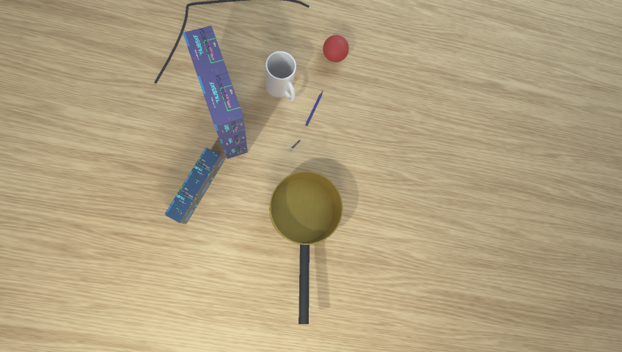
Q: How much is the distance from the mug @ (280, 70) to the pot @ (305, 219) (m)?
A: Roughly 0.397 m.
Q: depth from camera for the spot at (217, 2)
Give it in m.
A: Roughly 0.990 m.
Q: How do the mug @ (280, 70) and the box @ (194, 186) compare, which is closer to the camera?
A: The box.
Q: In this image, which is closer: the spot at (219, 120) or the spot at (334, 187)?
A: The spot at (219, 120).
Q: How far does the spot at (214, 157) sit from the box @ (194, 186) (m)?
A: Roughly 0.080 m.
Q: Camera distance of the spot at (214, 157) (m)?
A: Roughly 0.841 m.
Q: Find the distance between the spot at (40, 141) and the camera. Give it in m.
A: Roughly 0.874 m.
